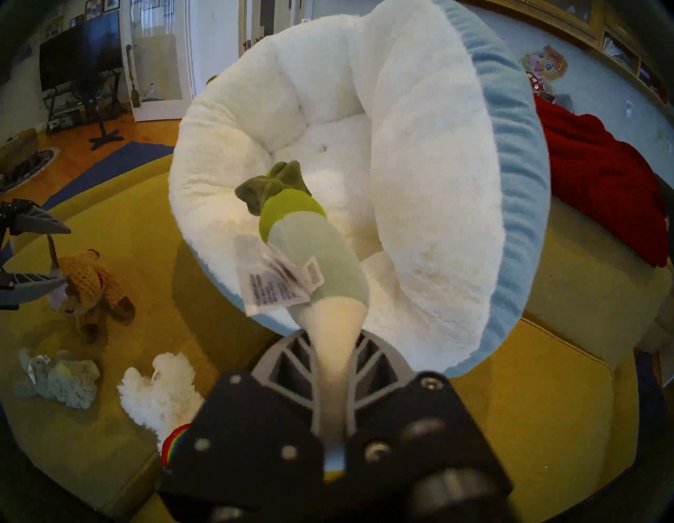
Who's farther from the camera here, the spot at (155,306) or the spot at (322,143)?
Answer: the spot at (322,143)
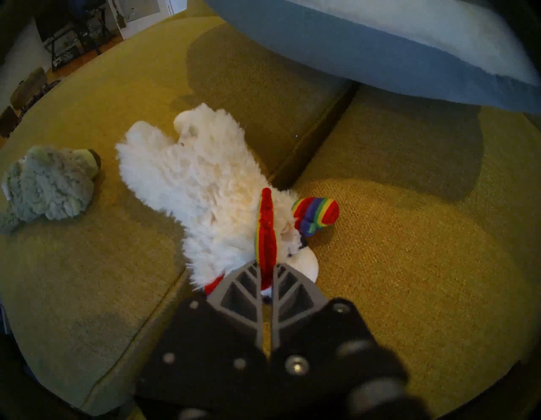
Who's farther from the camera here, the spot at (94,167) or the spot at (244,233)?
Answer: the spot at (94,167)
